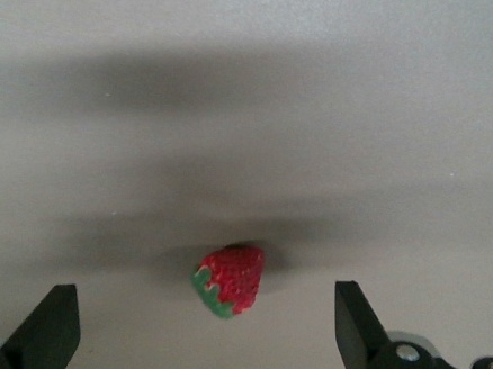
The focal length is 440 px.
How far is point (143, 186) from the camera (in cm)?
21.7
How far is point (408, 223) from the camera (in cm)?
21.9
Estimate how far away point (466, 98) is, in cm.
20.3
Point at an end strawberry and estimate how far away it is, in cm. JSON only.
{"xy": [231, 281], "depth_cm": 20.3}
